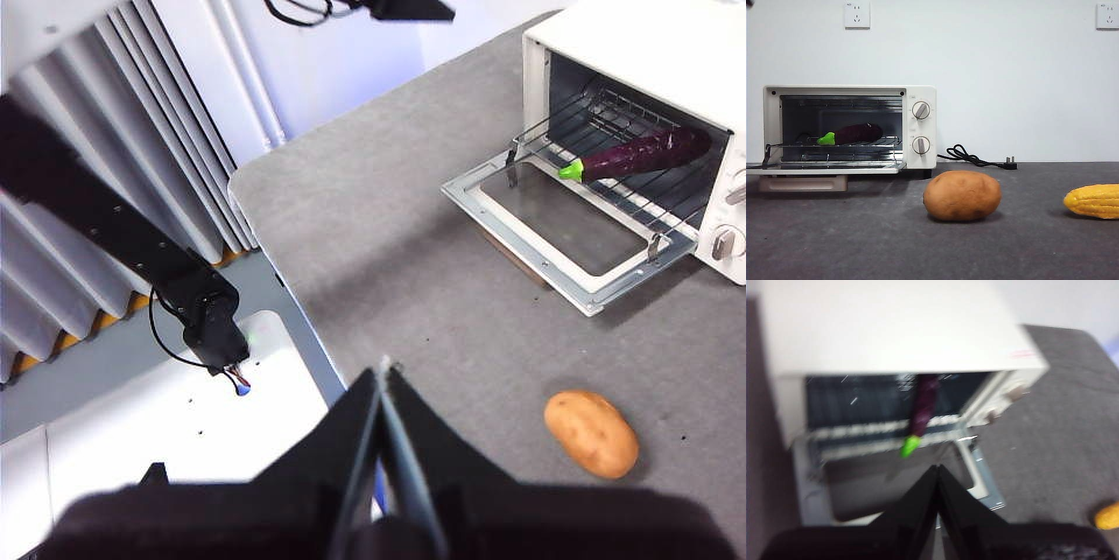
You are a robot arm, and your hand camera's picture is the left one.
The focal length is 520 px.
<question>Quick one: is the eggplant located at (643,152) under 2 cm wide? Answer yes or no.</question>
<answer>no</answer>
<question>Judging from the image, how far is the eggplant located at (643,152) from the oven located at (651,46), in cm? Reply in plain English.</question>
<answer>~11.3 cm</answer>
